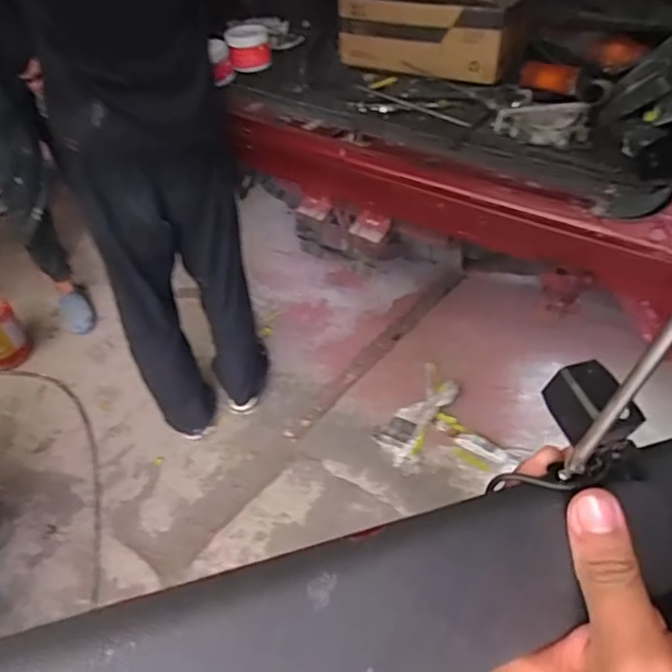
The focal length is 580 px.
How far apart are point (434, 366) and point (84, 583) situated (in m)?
1.06

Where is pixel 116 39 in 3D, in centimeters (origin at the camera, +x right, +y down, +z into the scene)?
(-36.3, -49.0, 94.3)

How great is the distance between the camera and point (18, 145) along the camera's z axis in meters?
1.50

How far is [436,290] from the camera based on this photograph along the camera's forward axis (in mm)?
1895

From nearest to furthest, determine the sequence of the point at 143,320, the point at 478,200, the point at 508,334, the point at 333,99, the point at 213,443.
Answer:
the point at 478,200, the point at 333,99, the point at 143,320, the point at 213,443, the point at 508,334

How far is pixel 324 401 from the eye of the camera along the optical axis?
1.71 meters

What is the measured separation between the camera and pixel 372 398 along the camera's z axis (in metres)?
1.67

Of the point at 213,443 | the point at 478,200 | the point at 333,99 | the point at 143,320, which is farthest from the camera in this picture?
the point at 213,443

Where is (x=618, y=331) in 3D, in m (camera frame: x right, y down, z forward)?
(0.825, -0.012, 1.708)

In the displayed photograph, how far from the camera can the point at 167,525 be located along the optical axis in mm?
1453

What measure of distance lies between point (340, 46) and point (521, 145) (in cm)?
47.6

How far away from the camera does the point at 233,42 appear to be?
50.03 inches

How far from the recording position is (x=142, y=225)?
1.21 m

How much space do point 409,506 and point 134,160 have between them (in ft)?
3.30

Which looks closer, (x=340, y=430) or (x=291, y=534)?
(x=291, y=534)

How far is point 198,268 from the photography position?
137.2 centimetres

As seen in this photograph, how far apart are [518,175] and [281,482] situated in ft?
3.12

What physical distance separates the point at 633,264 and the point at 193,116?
84.0 cm

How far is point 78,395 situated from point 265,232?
2.574 ft

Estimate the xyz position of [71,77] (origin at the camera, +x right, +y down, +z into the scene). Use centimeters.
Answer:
(-45.1, -44.1, 97.3)

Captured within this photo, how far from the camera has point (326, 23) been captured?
1391mm

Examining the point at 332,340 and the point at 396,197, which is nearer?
the point at 396,197
